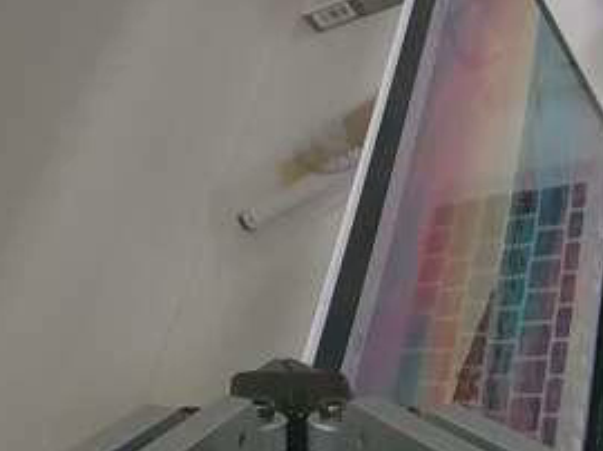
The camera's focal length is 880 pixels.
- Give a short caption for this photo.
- Gripper near a colorful laptop screen
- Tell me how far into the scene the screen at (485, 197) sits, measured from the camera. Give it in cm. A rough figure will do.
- 32cm or so.
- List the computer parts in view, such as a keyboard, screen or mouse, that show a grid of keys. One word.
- Keyboard
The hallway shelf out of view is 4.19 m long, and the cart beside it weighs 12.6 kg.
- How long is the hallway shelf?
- 4.19 m
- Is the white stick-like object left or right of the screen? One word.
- Left
